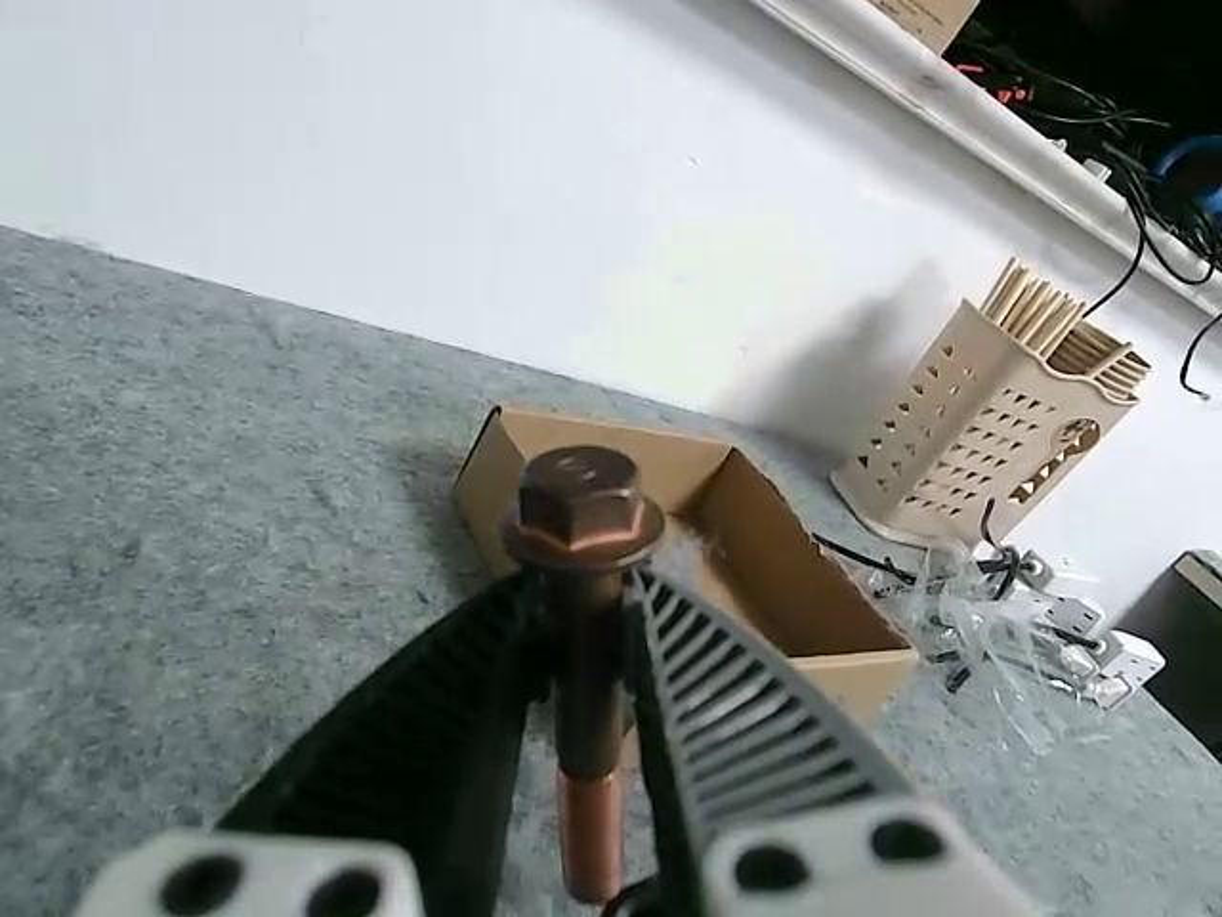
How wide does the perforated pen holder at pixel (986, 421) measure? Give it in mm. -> 133 mm
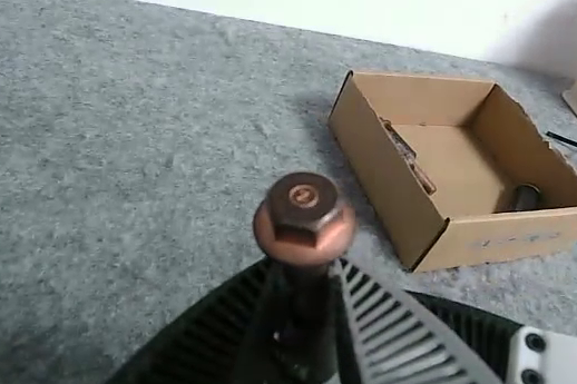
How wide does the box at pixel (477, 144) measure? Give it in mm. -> 181 mm
